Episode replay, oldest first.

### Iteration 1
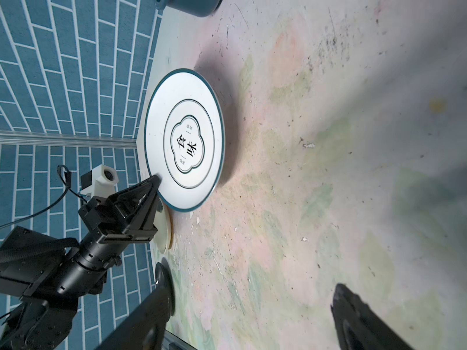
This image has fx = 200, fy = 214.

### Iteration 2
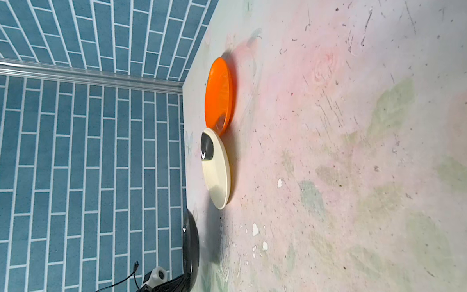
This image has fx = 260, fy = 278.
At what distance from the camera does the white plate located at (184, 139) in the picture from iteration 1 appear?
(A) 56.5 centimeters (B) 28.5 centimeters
(B) 28.5 centimeters
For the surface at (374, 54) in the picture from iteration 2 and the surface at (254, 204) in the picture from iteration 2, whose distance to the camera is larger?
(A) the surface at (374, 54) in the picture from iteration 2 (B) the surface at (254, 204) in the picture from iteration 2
(B) the surface at (254, 204) in the picture from iteration 2
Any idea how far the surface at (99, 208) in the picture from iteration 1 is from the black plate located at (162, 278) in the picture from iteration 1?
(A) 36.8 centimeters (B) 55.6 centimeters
(A) 36.8 centimeters
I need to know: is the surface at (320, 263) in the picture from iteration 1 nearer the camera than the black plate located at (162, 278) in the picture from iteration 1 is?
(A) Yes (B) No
(A) Yes
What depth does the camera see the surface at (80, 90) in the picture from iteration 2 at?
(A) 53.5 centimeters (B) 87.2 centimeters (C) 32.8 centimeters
(B) 87.2 centimeters
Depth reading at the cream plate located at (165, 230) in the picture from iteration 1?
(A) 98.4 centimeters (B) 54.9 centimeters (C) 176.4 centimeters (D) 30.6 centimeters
(B) 54.9 centimeters
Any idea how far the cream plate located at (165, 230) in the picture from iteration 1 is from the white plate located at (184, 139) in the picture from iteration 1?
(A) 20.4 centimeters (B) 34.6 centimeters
(B) 34.6 centimeters
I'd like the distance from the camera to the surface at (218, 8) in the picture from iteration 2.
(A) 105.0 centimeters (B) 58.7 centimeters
(B) 58.7 centimeters
